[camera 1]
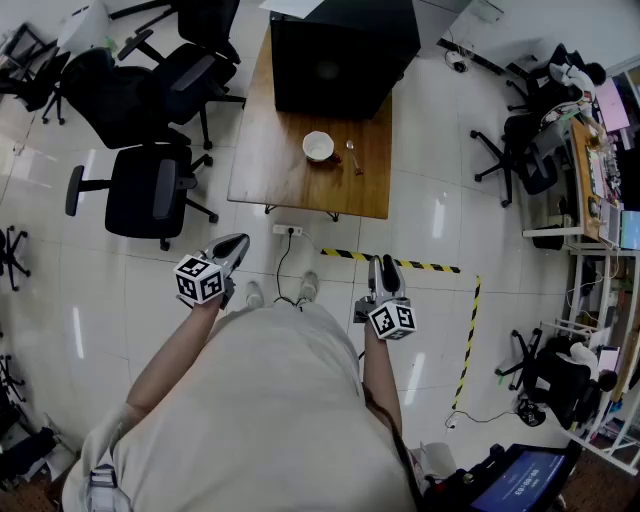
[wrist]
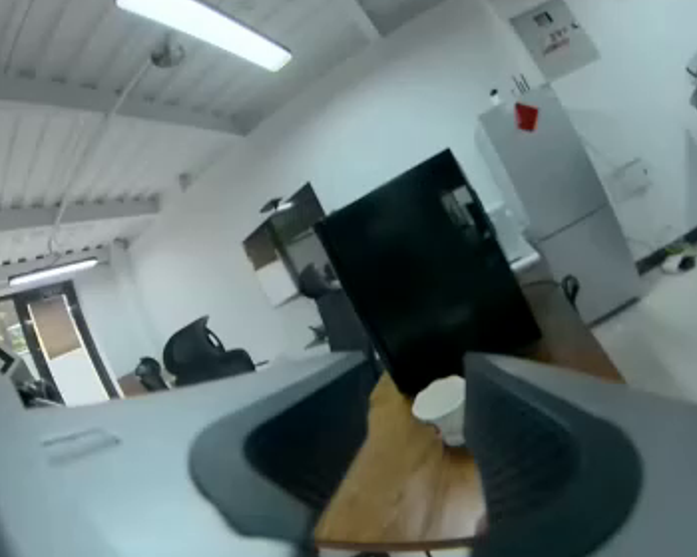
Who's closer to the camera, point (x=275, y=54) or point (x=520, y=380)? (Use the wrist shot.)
Point (x=520, y=380).

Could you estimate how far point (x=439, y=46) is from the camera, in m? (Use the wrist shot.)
1.85 m.

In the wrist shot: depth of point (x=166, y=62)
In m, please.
1.28 m.

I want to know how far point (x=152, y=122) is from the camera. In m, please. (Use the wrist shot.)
1.99 m.

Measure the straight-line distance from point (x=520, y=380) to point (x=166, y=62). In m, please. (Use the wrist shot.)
1.98 m.

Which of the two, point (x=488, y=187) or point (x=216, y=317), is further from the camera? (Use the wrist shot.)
Point (x=216, y=317).

